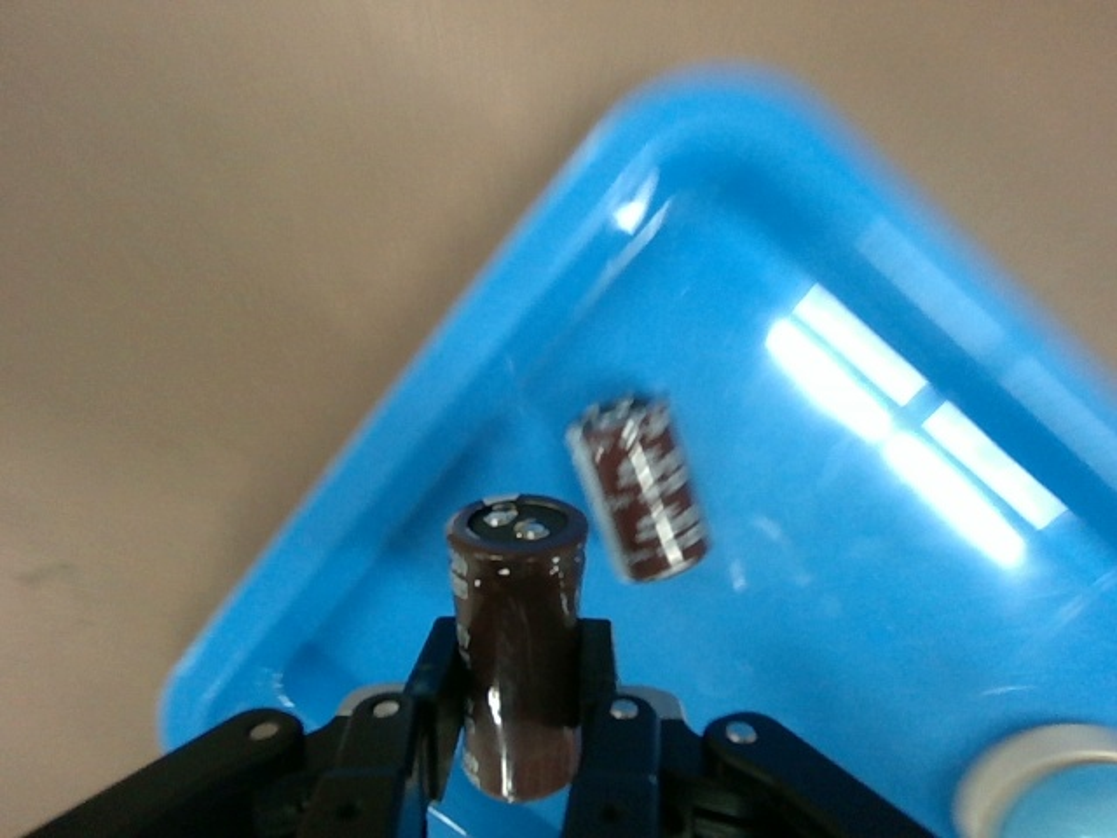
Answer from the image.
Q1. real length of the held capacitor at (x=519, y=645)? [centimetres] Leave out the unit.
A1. 6.3

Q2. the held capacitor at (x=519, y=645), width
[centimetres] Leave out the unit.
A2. 2.4

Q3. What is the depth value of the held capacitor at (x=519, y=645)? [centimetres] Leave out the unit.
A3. 13.0

